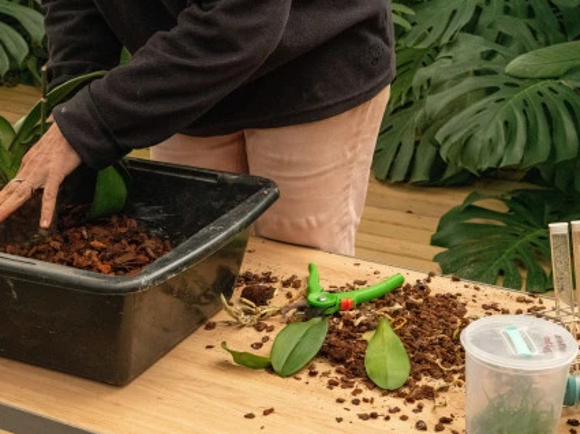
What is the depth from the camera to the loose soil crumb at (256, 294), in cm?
254.6
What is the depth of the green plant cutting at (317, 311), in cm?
240.2
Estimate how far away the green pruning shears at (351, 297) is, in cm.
251.1
